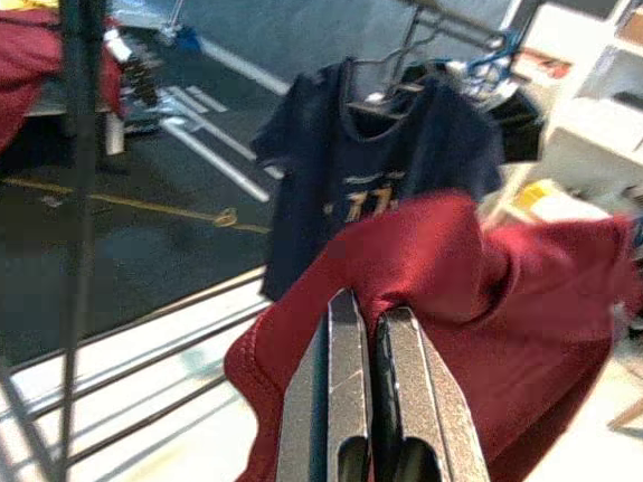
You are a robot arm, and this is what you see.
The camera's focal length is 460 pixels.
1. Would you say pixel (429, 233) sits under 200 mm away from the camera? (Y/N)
Y
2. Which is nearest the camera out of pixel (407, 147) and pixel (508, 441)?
It's pixel (508, 441).
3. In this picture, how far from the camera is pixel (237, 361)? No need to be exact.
137 mm, roughly.
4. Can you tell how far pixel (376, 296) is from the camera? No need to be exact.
Roughly 99 mm from the viewpoint.
